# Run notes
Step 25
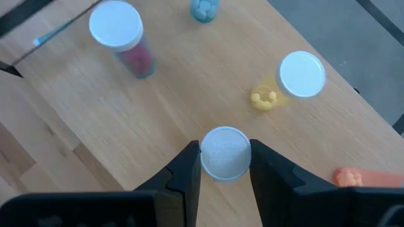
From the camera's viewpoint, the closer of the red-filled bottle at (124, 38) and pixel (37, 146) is the red-filled bottle at (124, 38).
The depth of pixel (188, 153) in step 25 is 8.8 cm.
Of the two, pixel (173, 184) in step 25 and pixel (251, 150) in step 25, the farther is pixel (251, 150) in step 25.
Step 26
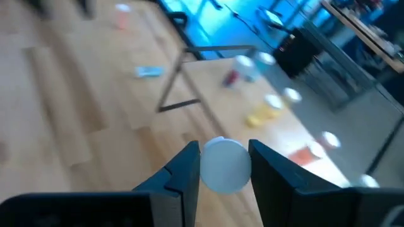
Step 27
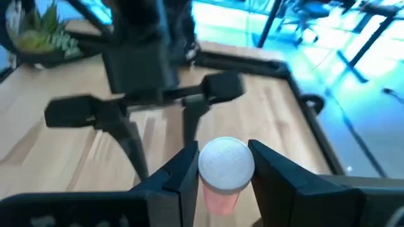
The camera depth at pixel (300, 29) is 320.7 cm.
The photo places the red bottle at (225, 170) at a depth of 9.0 cm.
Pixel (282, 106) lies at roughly 57.6 cm from the camera.
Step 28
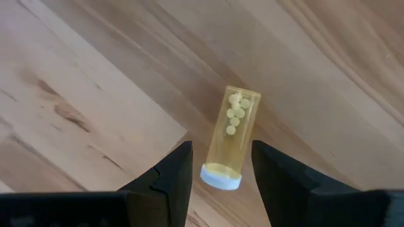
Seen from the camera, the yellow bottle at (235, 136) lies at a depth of 13.9 cm.
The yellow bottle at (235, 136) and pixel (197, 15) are 8.6 cm apart.
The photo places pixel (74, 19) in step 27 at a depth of 64.3 cm.
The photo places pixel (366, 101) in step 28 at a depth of 13.8 cm.
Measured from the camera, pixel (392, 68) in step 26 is 226.0 cm away.
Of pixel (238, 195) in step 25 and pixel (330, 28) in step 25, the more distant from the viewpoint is pixel (330, 28) in step 25.
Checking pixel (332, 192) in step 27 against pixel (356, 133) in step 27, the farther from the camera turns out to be pixel (356, 133) in step 27.
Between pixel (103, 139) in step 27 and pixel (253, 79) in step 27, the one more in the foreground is pixel (103, 139) in step 27.
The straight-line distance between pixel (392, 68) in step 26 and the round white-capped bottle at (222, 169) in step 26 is 304.0 cm.
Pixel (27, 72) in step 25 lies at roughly 15.8 cm from the camera.
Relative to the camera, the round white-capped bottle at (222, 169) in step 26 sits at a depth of 10.0 cm.
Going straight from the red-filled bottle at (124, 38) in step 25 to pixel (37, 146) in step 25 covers 28.4 cm.
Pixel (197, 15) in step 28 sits 13.8 cm from the camera.
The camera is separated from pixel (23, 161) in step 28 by 16.1 cm.
